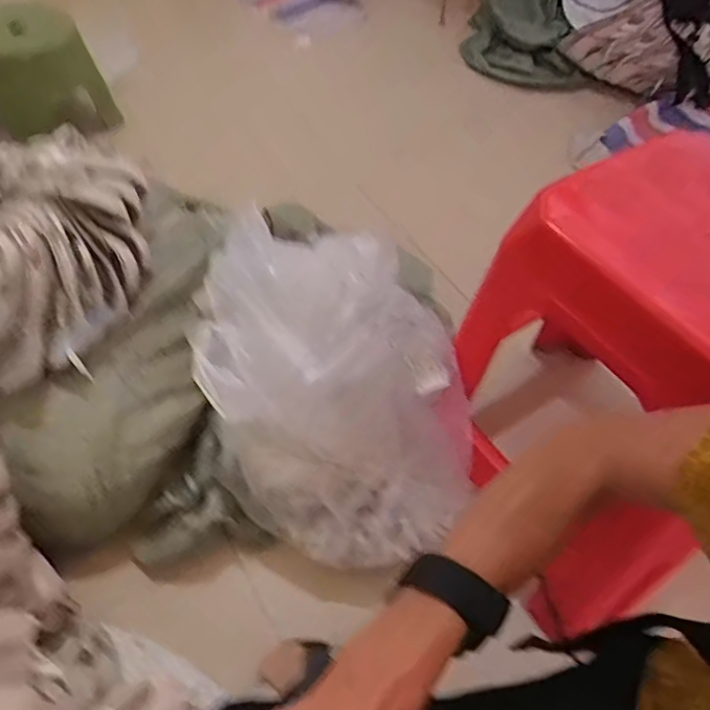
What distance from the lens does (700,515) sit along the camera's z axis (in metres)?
0.314

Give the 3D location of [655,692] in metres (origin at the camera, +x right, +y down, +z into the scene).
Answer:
(0.208, 0.234, 0.414)

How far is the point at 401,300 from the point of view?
28.85 inches

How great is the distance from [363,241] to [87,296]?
391 mm

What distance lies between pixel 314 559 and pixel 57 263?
0.520 metres

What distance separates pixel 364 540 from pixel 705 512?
531mm

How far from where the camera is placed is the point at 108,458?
77.3cm

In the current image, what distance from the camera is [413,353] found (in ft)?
2.370

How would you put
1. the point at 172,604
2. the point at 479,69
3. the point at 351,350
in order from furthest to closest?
1. the point at 479,69
2. the point at 172,604
3. the point at 351,350

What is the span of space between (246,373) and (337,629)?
35.4cm

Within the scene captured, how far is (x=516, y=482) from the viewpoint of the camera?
1.118 ft

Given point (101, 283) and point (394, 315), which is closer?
point (394, 315)

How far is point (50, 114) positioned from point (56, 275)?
0.821 meters

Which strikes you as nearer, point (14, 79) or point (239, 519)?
point (239, 519)

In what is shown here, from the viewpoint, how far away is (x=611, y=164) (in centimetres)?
61.0

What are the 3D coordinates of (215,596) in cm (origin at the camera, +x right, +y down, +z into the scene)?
(-18.8, 32.4, 80.0)

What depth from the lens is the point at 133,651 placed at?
0.734m

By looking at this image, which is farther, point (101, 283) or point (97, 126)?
point (97, 126)

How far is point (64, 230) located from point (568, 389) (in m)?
0.883

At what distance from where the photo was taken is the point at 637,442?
333 mm

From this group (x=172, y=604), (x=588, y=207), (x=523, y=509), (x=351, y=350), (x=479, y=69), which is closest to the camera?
(x=523, y=509)

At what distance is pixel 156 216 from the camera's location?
108.3cm

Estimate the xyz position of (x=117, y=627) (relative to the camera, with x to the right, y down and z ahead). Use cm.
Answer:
(-30.0, 34.5, 75.3)
